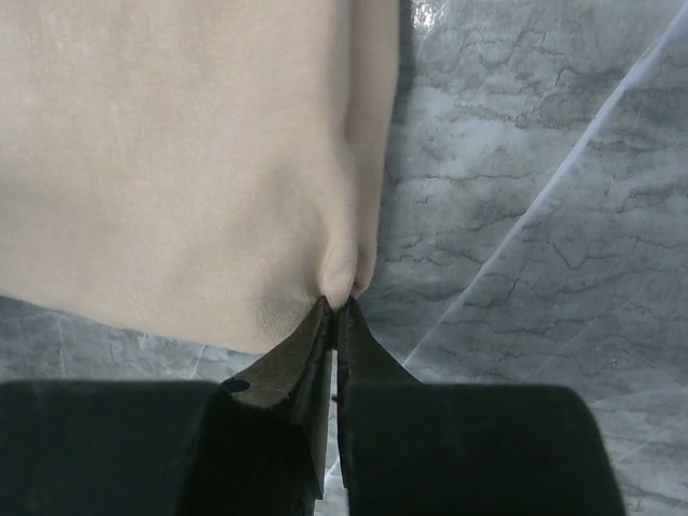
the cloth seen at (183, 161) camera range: 142 mm
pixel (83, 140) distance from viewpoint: 152 mm
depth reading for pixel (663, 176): 104 mm
